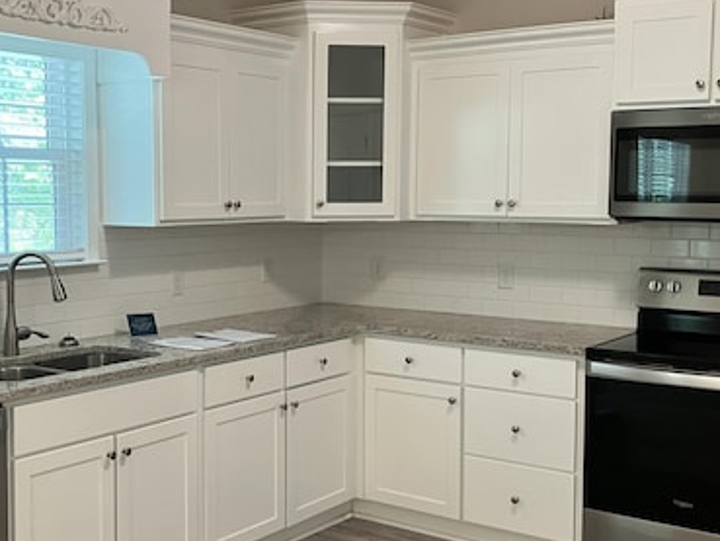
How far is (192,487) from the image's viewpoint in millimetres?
3664

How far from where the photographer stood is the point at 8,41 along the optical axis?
333 centimetres

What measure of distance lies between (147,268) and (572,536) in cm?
204

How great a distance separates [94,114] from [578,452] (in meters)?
2.34

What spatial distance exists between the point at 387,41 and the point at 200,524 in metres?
2.23

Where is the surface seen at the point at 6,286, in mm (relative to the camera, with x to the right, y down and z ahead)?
(-1281, 57, 3538)

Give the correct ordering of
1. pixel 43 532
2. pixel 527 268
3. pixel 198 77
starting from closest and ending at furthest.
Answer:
pixel 43 532
pixel 198 77
pixel 527 268

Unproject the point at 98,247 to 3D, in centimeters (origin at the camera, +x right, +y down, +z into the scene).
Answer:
(-106, -9, 399)

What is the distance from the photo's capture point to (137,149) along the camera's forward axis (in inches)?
152

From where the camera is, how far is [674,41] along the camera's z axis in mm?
3847

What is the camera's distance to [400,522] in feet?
14.9

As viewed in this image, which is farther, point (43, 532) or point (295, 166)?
point (295, 166)

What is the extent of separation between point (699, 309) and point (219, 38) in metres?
2.25

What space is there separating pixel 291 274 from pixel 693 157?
6.74ft

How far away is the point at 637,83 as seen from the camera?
12.9 feet

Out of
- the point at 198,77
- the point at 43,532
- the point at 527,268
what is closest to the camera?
the point at 43,532

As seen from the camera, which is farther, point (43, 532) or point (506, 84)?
point (506, 84)

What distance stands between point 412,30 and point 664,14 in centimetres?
115

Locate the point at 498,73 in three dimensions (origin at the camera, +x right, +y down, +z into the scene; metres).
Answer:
(0.59, -0.85, 4.36)

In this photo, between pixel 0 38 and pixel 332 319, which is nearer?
pixel 0 38

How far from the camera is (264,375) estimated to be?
13.1 feet

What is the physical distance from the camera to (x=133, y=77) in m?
3.82

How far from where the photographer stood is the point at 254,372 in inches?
155
